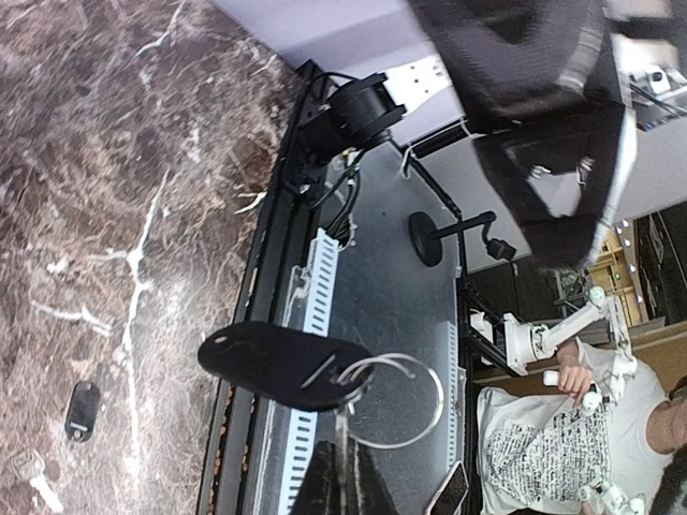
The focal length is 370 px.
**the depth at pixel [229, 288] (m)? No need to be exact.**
0.35m

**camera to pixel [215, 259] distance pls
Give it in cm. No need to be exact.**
35cm

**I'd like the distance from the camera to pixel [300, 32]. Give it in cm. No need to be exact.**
55cm

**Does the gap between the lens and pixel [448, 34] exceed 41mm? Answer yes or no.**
yes

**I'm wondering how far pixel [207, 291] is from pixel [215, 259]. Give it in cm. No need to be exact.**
4cm

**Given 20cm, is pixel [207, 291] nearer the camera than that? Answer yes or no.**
no

